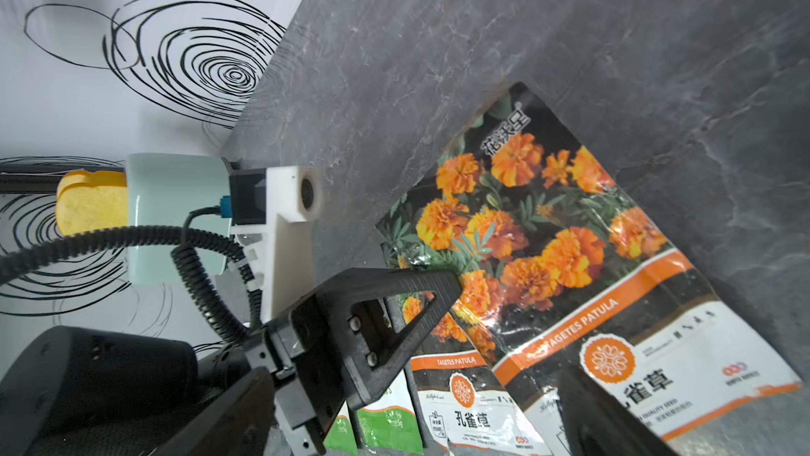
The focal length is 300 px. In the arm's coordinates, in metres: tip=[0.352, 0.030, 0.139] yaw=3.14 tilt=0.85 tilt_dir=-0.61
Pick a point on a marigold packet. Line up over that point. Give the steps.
Marigold packet: pixel (585, 292)
Going straight down, the gripper lands at: (534, 309)
Gap right in the image ≈ 0.022 m
Gap up in the image ≈ 0.011 m
Image right, in the arm's axes = (cos(yaw), sin(yaw)) = (cos(3.14), sin(3.14)) = (-1.000, 0.002)
Image up, in the arm's axes = (-sin(yaw), cos(yaw)) = (-0.002, -1.000)
Move = gap right × image right + gap up × image up = 0.022 × (-1.000, 0.002) + 0.011 × (-0.002, -1.000) = (-0.022, -0.011) m
Target = tip + move = (0.352, 0.030) + (-0.022, -0.011) = (0.330, 0.019) m
Length of the move = √((-0.022)² + (-0.011)²) = 0.025 m
Lined up before moving (within 0.02 m)? 0.025 ≥ 0.02, so no
